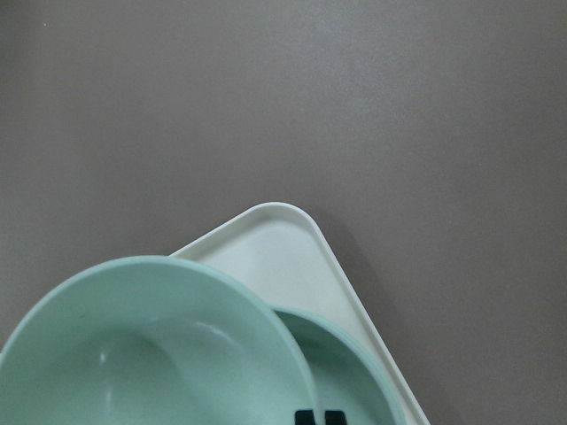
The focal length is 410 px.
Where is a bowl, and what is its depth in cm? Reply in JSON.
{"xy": [143, 340], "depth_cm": 21.4}
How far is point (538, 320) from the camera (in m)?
0.243
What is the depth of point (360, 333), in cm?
25.9
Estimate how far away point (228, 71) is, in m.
0.317
